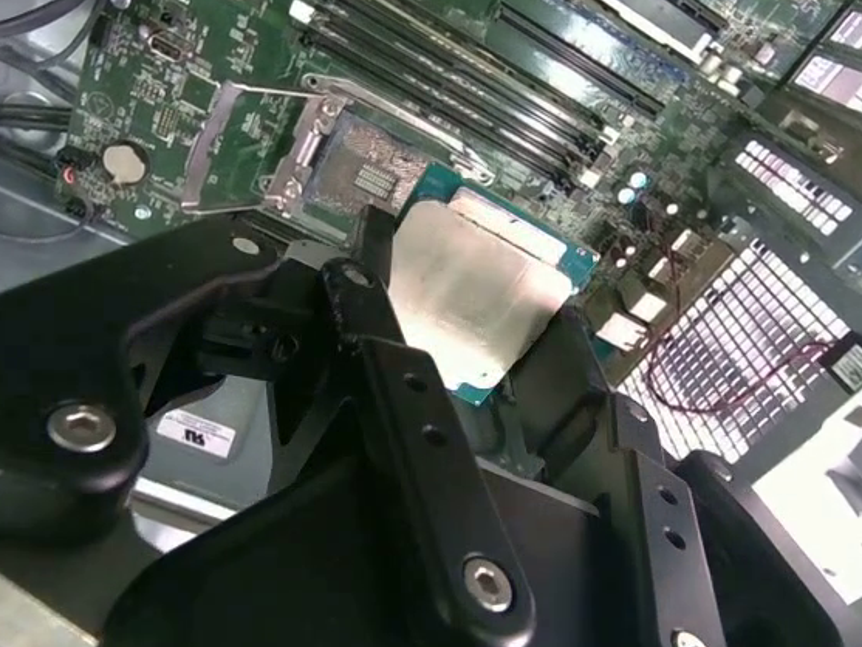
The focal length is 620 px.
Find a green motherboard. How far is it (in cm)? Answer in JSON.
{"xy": [293, 84], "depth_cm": 28.5}
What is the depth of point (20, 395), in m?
0.06
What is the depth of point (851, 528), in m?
0.48
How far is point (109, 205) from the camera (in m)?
0.32
